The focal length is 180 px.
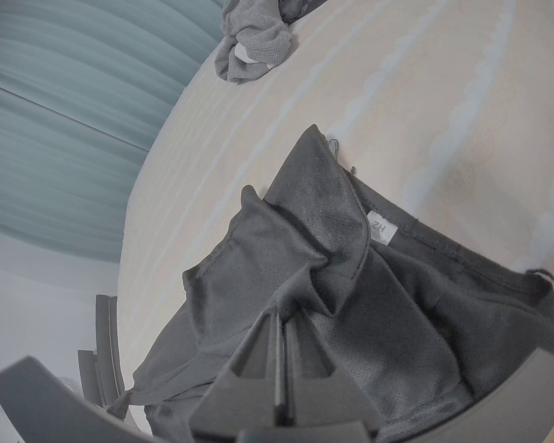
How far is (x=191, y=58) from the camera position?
0.923m

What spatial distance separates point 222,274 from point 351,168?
14.2cm

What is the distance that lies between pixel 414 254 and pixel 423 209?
26 millimetres

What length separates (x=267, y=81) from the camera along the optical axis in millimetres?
222

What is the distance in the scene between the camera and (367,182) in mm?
111

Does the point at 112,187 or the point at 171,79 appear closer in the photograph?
the point at 171,79

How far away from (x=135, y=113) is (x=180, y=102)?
62.4 cm

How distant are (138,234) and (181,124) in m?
0.400

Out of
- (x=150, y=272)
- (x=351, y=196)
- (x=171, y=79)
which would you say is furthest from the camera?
(x=171, y=79)

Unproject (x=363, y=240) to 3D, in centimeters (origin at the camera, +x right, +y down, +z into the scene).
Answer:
(4.8, 1.1, 9.5)

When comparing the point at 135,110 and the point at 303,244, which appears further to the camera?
the point at 135,110

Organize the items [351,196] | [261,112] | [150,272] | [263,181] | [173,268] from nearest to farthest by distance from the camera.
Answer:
[351,196] < [263,181] < [261,112] < [173,268] < [150,272]

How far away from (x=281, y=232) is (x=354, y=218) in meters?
0.051

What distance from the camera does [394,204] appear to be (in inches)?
3.82

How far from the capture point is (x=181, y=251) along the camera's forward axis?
261 millimetres

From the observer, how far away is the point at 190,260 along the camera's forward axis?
0.771 feet

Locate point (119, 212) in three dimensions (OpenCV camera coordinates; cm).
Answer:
(-157.1, -7.6, 148.0)

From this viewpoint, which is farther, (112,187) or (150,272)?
(112,187)

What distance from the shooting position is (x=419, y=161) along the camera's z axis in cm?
9.0

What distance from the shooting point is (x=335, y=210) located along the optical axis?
0.358ft

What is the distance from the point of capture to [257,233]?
0.479 feet

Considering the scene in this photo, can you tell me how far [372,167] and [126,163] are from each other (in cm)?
178.6

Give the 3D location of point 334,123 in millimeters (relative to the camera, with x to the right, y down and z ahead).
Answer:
(48, -80, 135)
